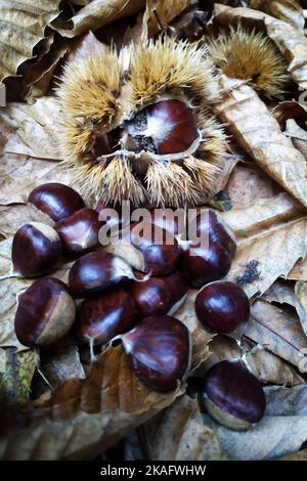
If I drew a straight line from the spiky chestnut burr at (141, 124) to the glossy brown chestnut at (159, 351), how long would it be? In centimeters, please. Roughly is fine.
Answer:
9cm.
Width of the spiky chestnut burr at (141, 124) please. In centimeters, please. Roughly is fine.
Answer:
7cm.
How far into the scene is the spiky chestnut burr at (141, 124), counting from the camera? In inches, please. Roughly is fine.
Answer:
11in.
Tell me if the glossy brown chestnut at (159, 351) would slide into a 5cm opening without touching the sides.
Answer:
Yep.
